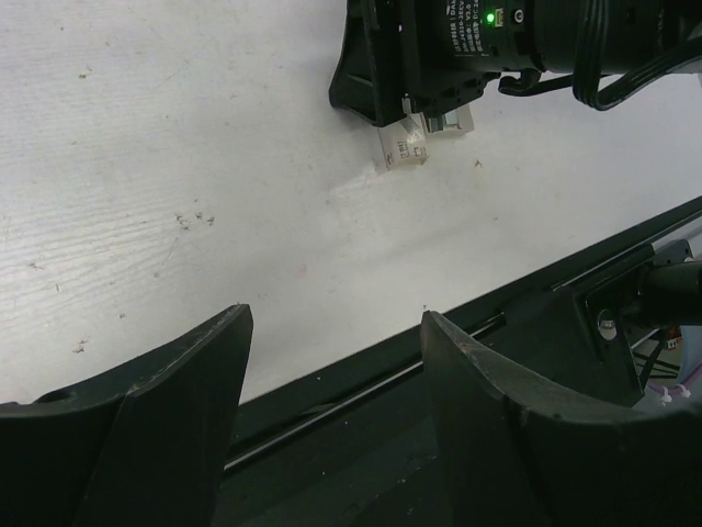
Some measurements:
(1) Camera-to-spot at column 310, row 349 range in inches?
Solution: roughly 11.3 inches
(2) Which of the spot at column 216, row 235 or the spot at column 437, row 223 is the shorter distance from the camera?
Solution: the spot at column 216, row 235
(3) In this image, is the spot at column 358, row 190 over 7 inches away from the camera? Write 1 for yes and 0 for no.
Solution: 1
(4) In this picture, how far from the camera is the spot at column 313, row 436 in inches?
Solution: roughly 11.2 inches
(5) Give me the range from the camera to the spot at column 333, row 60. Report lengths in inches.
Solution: roughly 12.6 inches
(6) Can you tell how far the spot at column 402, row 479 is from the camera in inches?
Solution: roughly 12.0 inches
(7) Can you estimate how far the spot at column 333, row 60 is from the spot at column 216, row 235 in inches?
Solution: roughly 6.3 inches
